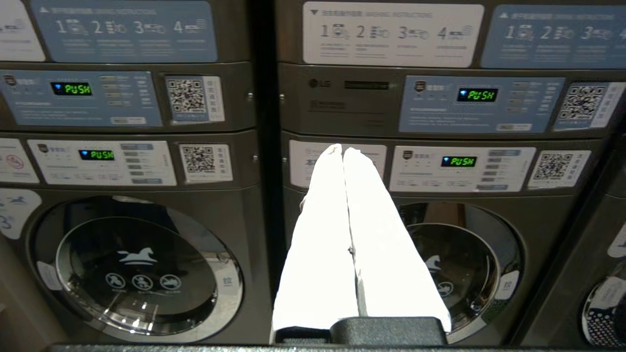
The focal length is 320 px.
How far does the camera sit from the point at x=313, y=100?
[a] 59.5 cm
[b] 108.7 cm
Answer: [a] 59.5 cm
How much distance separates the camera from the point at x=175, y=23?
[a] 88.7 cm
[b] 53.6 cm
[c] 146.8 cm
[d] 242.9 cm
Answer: [b] 53.6 cm
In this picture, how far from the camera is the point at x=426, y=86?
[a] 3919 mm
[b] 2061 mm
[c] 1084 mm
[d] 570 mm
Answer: [d] 570 mm
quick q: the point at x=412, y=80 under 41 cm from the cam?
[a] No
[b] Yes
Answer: [a] No
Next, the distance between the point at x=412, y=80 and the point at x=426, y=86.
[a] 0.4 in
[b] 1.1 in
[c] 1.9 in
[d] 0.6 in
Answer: [b] 1.1 in
